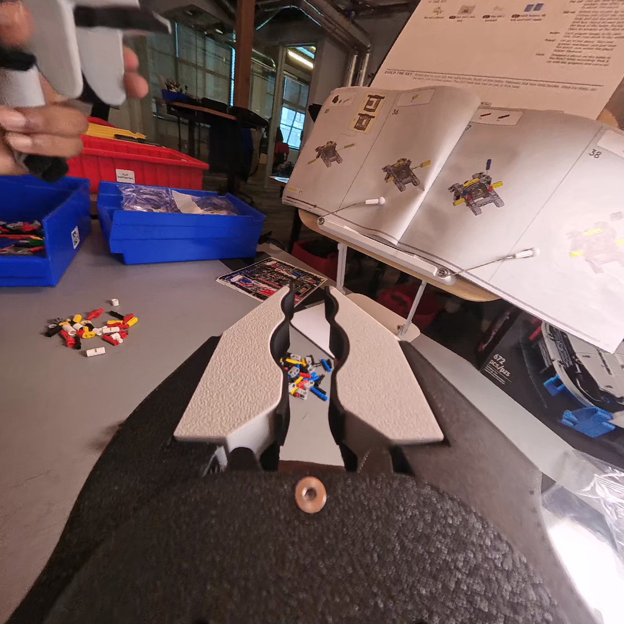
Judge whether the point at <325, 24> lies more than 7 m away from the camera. No.
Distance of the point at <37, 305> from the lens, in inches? 13.9 in.
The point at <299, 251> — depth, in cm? 214.5 cm.
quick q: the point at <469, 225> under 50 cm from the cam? Yes.
